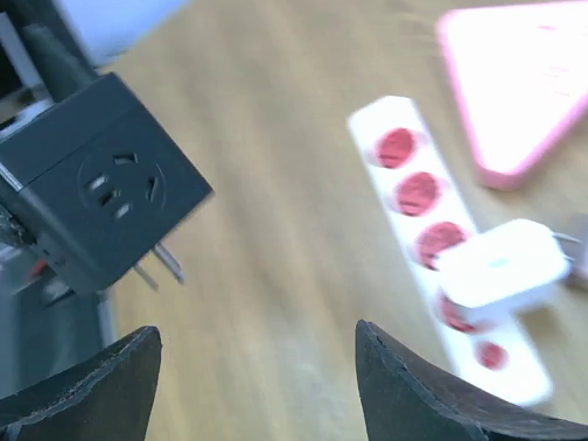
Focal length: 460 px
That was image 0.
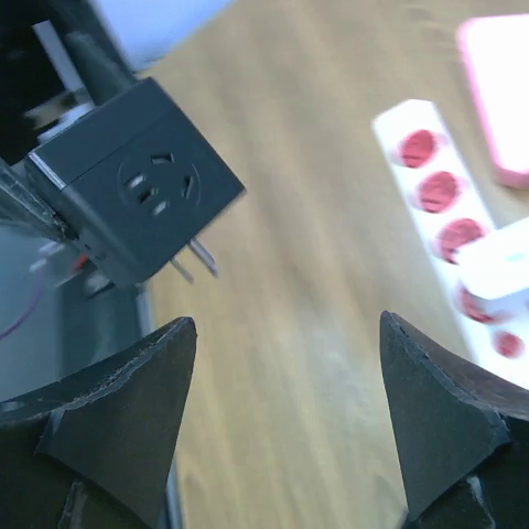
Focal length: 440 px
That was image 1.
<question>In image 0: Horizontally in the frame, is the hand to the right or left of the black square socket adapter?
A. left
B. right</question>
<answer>B</answer>
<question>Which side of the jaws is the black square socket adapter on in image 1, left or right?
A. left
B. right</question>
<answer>A</answer>
